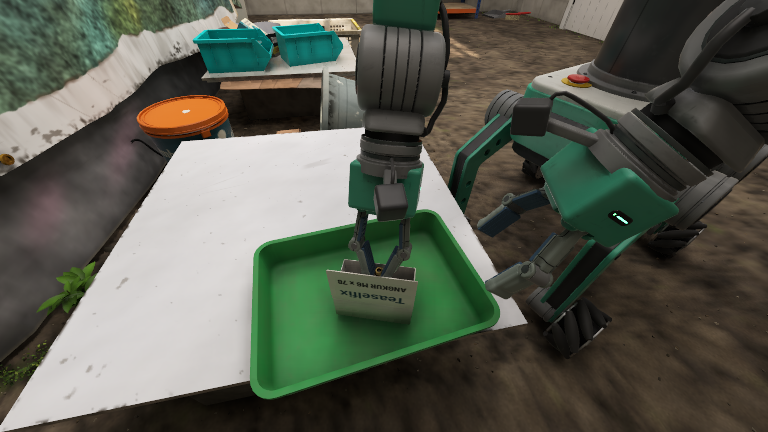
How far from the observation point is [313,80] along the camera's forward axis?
1096 millimetres

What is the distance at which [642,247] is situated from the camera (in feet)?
2.42

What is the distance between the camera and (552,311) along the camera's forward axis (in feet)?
1.72

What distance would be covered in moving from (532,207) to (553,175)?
0.06m

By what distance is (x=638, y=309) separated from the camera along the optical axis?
1.998 ft

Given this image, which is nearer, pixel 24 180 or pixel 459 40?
pixel 24 180

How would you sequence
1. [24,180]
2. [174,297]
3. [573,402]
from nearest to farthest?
[174,297] → [573,402] → [24,180]

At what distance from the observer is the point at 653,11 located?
1.268ft

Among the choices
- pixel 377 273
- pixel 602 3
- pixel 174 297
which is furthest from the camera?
pixel 602 3

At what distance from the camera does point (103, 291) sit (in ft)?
1.30

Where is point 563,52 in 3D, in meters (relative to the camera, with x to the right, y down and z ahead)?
(1.405, -1.280, 2.168)

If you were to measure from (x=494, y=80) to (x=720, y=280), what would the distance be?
140.9 centimetres

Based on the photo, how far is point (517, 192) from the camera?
901 millimetres

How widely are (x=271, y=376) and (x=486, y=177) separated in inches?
33.78

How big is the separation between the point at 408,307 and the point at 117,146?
978 mm

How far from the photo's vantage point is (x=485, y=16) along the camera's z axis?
3301 mm

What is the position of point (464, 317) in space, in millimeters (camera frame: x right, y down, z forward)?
(109, 138, 376)

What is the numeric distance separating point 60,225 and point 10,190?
0.325 feet

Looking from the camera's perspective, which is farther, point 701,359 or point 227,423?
point 701,359

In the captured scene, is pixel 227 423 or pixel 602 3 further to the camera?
pixel 602 3

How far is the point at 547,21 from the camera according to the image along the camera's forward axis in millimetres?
3124

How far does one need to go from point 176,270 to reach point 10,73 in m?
0.56

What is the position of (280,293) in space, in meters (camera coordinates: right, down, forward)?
(-0.148, 0.111, 0.397)
